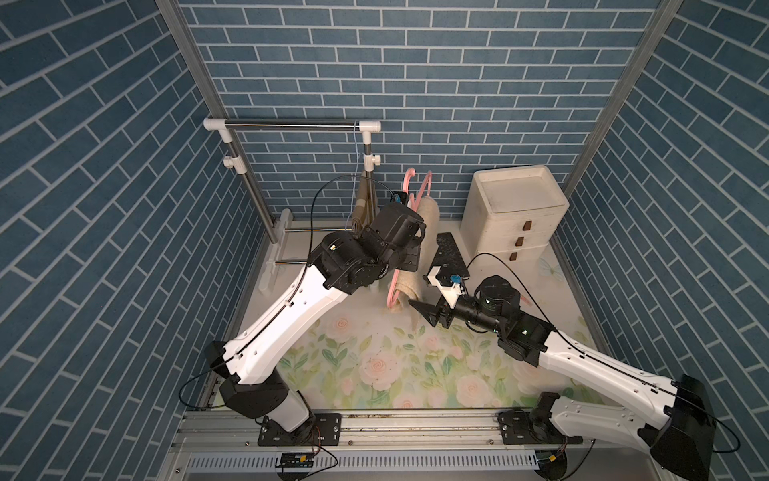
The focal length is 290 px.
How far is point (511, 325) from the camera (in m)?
0.581
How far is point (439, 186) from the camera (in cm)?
113.7
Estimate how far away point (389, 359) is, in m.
0.868
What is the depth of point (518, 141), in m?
1.002
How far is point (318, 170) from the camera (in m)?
1.090
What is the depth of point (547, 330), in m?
0.544
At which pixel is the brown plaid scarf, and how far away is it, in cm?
(368, 201), 93.9 cm
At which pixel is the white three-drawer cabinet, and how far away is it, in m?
(510, 215), 0.909 m
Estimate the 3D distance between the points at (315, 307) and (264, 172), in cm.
86.8
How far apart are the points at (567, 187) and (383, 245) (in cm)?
97.1
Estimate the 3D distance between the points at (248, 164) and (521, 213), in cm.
94.7
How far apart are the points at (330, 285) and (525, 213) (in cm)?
72.6
